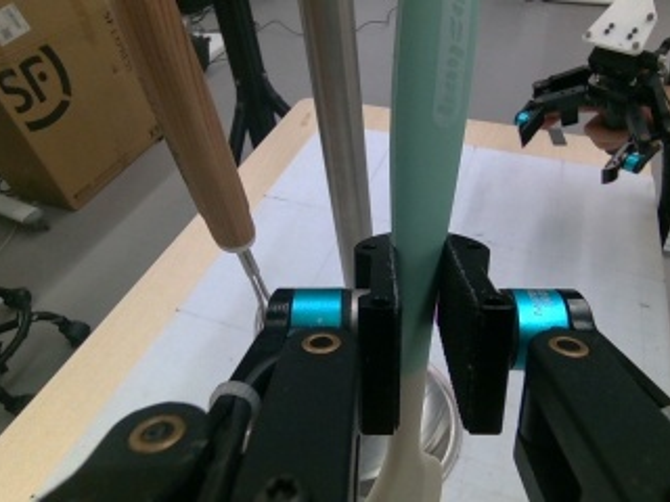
(1) From where the camera is, is the spatula handle at <430, 147> the more distant one compared to pixel <28, 74>?
Solution: no
(2) From where the camera is, is pixel <40, 90> the more distant one compared to pixel <440, 155>?
Solution: yes
(3) From where the camera is, is pixel <279, 111> the more distant one compared to pixel <660, 277>?
Solution: yes
(4) From where the camera is, is pixel <641, 164> the more distant one compared to pixel <604, 241>?
Solution: no
(5) What's the as-the-crow-flies distance from the spatula handle at <430, 147> to pixel <641, 164>?
Solution: 0.403m
(6) Give an estimate of the distance between pixel <440, 155> and pixel <40, 90>.
Solution: 1.717m
